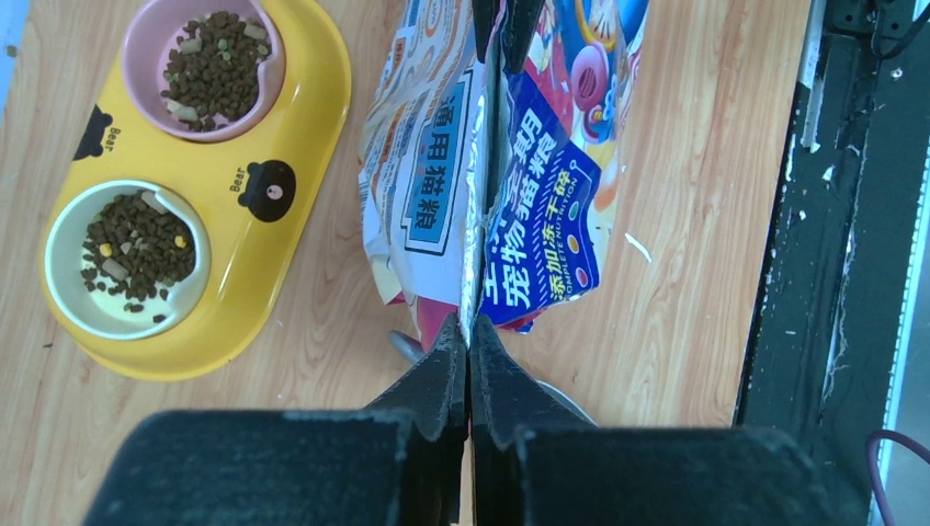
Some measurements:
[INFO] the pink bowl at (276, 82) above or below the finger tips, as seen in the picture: above
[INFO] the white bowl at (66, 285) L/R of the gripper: left
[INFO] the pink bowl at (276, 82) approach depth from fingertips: 27 cm
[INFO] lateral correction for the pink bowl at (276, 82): left 16 cm
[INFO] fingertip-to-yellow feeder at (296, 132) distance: 31 cm
